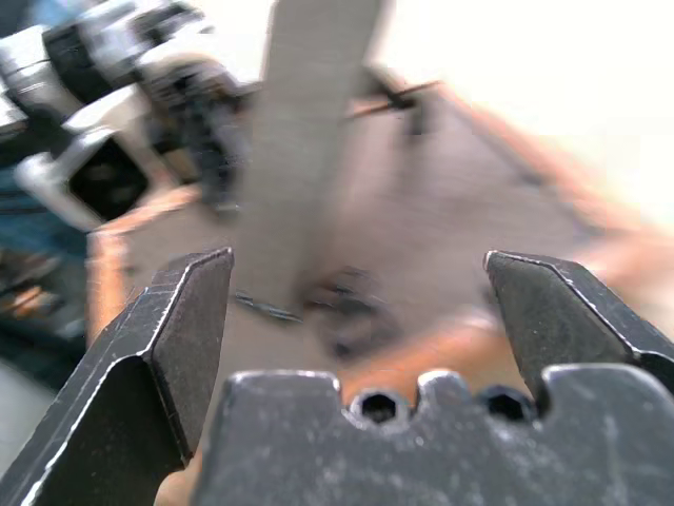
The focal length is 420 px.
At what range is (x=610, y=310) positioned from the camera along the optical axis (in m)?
0.067

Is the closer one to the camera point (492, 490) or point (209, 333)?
point (492, 490)

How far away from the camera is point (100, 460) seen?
0.055 m

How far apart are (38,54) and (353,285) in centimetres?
24.1

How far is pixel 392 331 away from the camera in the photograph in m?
0.156

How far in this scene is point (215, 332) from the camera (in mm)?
86

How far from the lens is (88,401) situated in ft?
0.176

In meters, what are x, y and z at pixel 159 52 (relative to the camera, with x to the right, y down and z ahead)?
(-0.089, -0.102, 0.211)

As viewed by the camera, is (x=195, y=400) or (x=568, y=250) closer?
(x=195, y=400)

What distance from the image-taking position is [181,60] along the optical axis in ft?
0.690

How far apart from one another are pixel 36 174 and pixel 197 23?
124 millimetres

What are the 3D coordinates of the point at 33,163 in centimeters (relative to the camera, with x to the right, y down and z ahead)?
(-14.2, -4.2, 19.5)

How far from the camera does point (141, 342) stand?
60 millimetres

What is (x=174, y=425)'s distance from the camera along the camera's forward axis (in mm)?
66

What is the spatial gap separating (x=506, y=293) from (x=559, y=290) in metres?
0.023

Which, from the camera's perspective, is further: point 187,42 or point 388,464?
point 187,42

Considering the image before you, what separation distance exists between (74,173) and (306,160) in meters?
0.129
